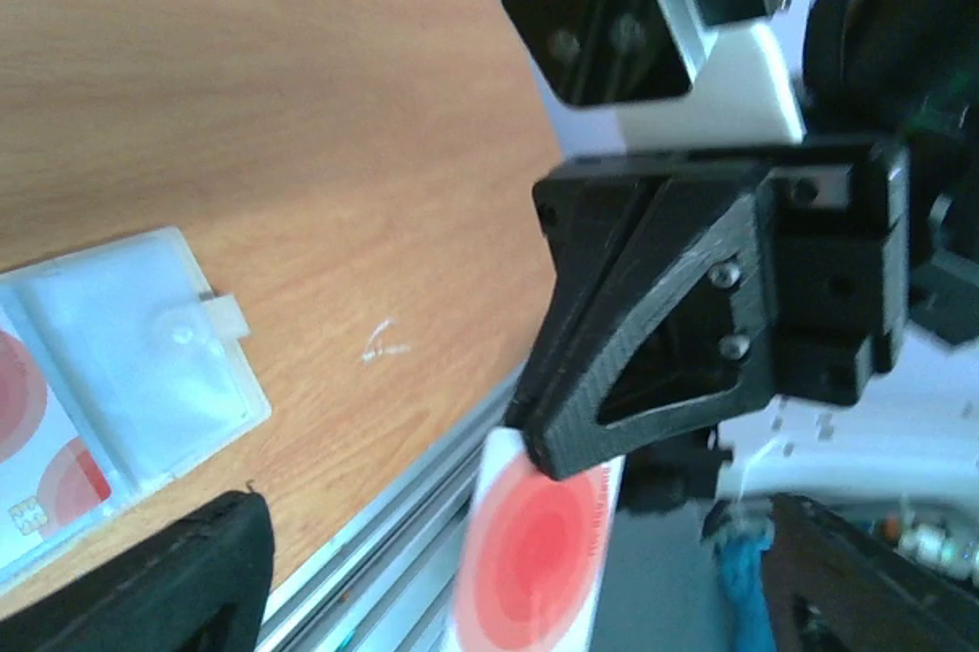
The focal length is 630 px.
Query: Is the card holder at (126, 378) farther from the camera or closer to it than the red-marked card at (525, 596)?
Result: farther
Query: In which horizontal direction in the image should the gripper be moved to line up with the card holder at (126, 378)?
Result: left
Query: The red-marked card at (525, 596) stays put; if you carried the card holder at (126, 378) there, would you move it right or left across the image?
Result: right
Query: When the card holder at (126, 378) is moved to the red-marked card at (525, 596), is the motion up or down in the image?
Result: down
